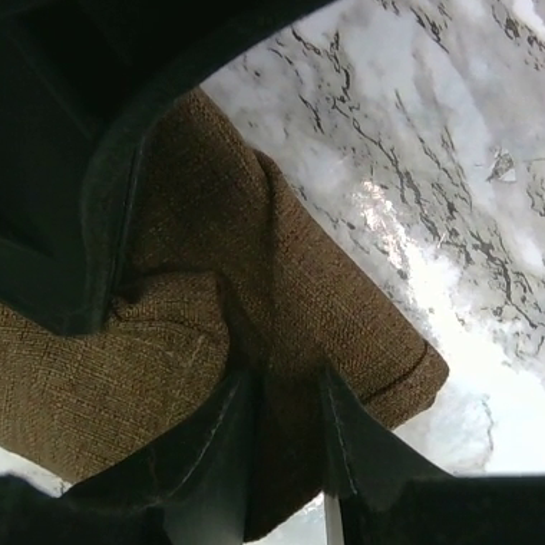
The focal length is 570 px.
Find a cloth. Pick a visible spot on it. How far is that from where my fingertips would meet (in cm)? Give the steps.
Where the fingertips would meet: pixel (284, 381), depth ≈ 14.9 cm
Cloth: pixel (235, 278), depth ≈ 14.0 cm
Forward = object depth − fingertip depth = 14.0 − 14.9 = -0.9 cm
Right of the fingertips ≈ -1.2 cm
Down from the fingertips ≈ -2.7 cm
Straight-line distance = √(forward² + right² + down²) = √((-0.9)² + (-1.2)² + (-2.7)²) = 3.1 cm
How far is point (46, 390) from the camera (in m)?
0.137
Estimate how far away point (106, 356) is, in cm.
13.6
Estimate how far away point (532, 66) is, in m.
0.142
